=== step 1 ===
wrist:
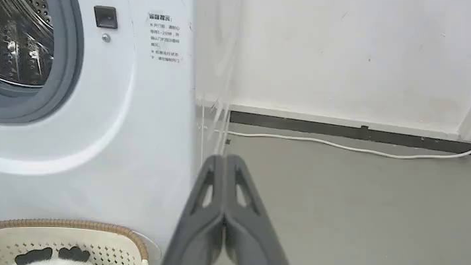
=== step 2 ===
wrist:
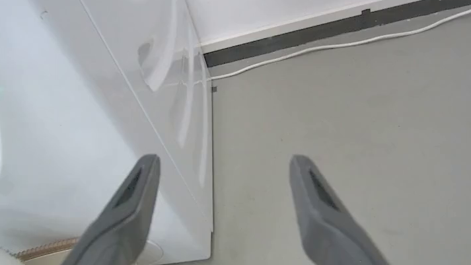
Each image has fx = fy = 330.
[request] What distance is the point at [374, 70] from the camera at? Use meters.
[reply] 0.714 m
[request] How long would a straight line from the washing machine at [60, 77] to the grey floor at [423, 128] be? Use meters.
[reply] 0.587 m
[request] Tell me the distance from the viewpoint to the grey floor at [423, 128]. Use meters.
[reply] 0.591 m
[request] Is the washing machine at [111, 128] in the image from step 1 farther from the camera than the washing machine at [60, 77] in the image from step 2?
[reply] Yes
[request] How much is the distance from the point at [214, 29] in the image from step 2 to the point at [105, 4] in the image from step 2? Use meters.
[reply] 0.511 m
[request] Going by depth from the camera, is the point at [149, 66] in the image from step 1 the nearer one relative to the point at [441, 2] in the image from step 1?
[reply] Yes
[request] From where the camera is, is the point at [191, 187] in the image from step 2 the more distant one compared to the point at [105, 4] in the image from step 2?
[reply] Yes
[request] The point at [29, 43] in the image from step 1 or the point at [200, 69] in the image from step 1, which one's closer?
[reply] The point at [200, 69] in the image from step 1
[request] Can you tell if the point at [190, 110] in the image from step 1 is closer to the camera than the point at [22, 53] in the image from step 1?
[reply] Yes
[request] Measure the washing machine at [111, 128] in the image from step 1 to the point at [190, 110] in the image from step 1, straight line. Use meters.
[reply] 0.116 m
